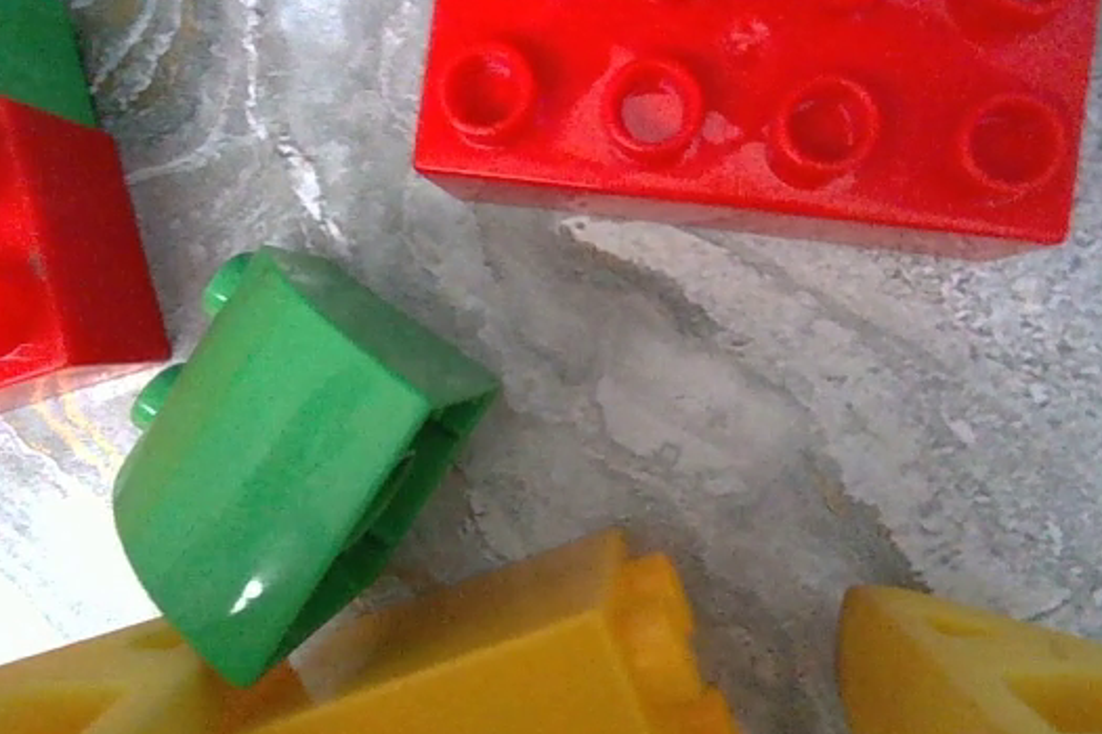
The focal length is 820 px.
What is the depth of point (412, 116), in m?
0.103
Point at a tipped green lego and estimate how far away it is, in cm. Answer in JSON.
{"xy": [288, 460], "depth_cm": 7.4}
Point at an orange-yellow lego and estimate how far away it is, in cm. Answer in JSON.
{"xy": [479, 711], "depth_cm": 6.9}
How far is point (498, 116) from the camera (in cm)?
8.2
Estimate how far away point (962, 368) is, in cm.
9.4
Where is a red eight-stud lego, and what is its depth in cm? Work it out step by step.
Location: (760, 49)
Edges: (433, 26), (1087, 85)
Size in the image = √((1087 - 433)² + (85 - 26)²) = 657 px
Physical size ≈ 6.3 cm
Depth = focal length · physical size / size in the image = 820 · 6.3 / 657 = 7.9 cm
